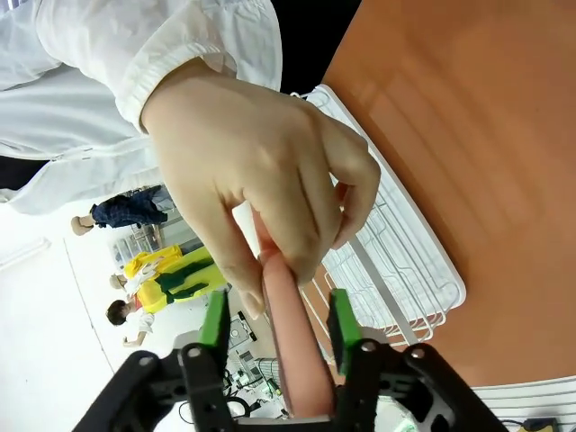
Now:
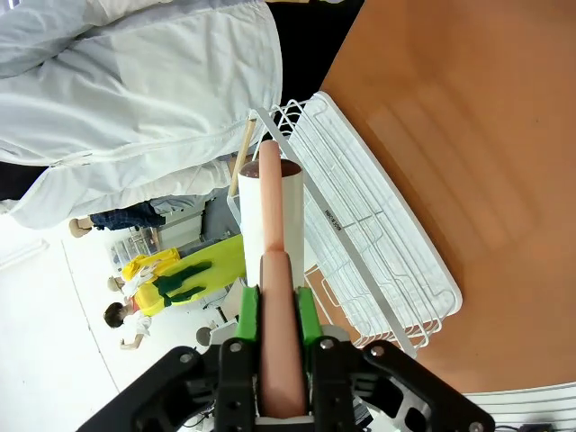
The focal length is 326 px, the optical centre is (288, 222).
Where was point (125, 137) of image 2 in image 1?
[125, 132]
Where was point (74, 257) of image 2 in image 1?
[76, 256]
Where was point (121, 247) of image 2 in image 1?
[123, 245]
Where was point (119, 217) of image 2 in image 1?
[121, 214]
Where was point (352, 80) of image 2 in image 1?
[353, 73]
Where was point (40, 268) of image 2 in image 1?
[43, 267]
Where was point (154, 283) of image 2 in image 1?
[156, 280]
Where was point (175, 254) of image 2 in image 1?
[177, 251]
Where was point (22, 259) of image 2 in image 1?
[25, 258]
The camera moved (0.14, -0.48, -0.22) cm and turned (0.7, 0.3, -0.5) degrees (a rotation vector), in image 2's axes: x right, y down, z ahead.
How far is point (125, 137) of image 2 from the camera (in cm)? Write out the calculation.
Match in image 1: (125, 132)
Lens distortion: too large to triangulate
Depth ≈ 49.0 cm
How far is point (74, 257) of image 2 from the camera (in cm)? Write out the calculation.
Match in image 1: (76, 256)
Lens distortion: too large to triangulate
Depth ≈ 393.0 cm
